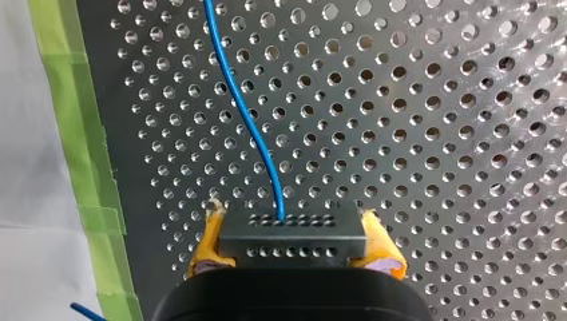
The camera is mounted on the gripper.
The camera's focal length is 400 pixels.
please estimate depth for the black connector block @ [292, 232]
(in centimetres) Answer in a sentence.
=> Looking through the camera, the black connector block @ [292, 232] is about 11.9 cm away.
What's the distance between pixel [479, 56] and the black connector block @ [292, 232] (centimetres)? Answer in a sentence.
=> The estimated distance from the black connector block @ [292, 232] to pixel [479, 56] is 18.6 cm.
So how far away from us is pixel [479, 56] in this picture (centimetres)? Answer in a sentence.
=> Pixel [479, 56] is at a depth of 23.9 cm.
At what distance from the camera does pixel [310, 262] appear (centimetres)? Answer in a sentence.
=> Judging by eye, pixel [310, 262] is 11.8 cm from the camera.
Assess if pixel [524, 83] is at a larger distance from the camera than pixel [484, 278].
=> No
